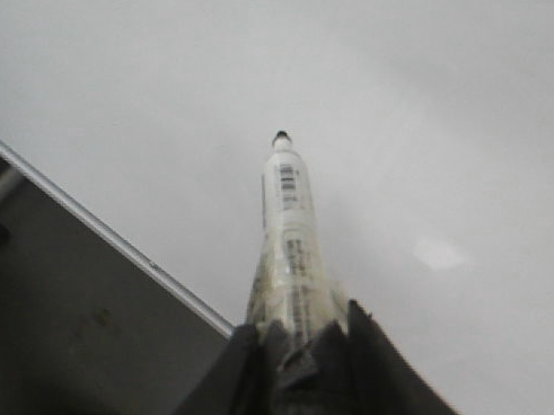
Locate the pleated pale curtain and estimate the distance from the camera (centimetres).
Pleated pale curtain not found.
Tell me the distance between the camera and the marker. Measure in centimetres.
19.8
Given the surface at column 107, row 121 and the surface at column 183, row 356, return the one farther from the camera.
surface at column 183, row 356
